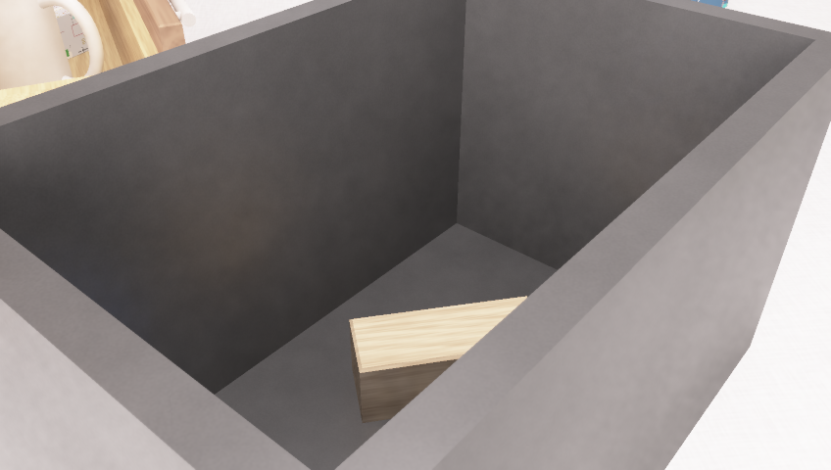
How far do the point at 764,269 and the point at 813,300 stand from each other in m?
0.119

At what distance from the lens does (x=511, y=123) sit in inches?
16.74

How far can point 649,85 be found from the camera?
1.181 feet

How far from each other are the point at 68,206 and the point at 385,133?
172 millimetres

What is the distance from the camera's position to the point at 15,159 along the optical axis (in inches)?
9.78

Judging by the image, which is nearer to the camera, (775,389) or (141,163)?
(141,163)

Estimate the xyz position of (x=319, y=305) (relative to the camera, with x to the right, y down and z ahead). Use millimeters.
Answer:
(-52, 38, 410)

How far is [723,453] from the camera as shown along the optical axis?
0.347m

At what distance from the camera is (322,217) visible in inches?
15.10

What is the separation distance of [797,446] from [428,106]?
248 mm

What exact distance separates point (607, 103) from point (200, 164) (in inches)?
7.85

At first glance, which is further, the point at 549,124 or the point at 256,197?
the point at 549,124

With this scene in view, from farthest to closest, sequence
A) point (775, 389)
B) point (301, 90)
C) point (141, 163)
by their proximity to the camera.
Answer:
point (775, 389), point (301, 90), point (141, 163)

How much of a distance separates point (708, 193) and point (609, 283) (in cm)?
5.5

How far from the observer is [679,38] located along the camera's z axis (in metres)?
0.340

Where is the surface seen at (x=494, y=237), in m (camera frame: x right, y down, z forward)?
(0.049, 0.002, 0.475)

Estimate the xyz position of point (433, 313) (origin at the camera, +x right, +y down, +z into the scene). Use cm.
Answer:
(0.9, 3.8, 36.6)

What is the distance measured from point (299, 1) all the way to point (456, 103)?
47.9 centimetres

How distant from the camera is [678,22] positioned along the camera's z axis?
33.7 centimetres

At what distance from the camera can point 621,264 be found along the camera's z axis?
184mm

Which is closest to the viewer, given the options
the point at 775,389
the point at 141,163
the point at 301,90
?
the point at 141,163

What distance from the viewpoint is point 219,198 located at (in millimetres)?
325
